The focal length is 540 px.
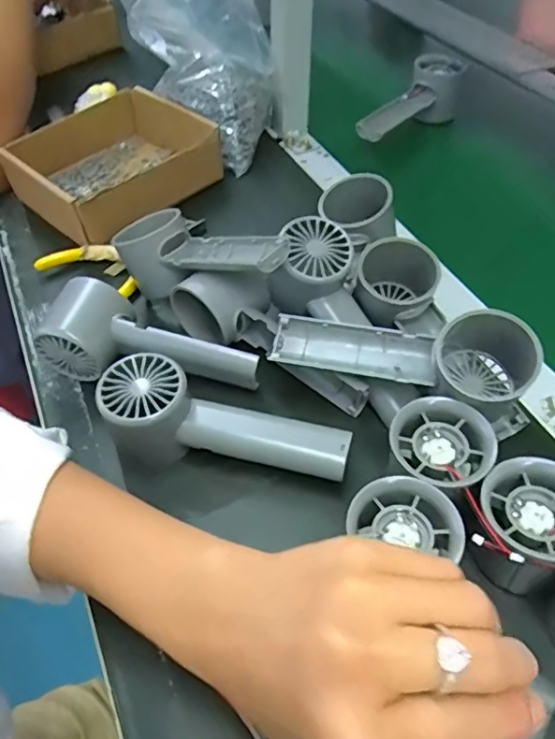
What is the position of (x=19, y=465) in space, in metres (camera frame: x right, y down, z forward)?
(-0.126, 0.047, 0.265)

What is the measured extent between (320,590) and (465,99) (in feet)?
2.045

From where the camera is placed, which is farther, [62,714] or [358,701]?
[62,714]

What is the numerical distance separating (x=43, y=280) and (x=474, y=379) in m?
0.355

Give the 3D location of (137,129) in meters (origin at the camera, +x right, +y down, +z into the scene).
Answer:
(-0.149, -0.255, 0.583)

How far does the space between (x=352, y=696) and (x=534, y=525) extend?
16.8 centimetres

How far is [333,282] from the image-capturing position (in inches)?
14.61

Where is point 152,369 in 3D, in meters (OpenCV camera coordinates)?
(-0.078, 0.000, 0.338)

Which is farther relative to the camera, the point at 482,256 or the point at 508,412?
the point at 482,256

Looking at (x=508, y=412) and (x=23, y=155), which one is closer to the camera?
(x=508, y=412)

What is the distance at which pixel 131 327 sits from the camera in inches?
14.83

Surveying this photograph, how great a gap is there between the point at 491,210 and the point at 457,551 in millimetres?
602

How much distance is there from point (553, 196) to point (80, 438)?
2.257 ft

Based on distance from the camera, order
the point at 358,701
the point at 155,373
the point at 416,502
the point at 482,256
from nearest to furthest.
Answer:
the point at 358,701 → the point at 416,502 → the point at 155,373 → the point at 482,256

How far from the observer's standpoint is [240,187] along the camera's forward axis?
0.554m

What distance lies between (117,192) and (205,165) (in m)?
0.094

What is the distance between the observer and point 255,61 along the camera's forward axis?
22.51 inches

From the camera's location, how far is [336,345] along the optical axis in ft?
1.163

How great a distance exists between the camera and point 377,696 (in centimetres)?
14.8

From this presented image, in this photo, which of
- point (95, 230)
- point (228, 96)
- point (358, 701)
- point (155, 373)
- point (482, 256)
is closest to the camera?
point (358, 701)

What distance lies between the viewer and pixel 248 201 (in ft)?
1.803

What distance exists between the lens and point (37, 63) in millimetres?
671

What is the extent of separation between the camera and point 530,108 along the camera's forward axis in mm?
664
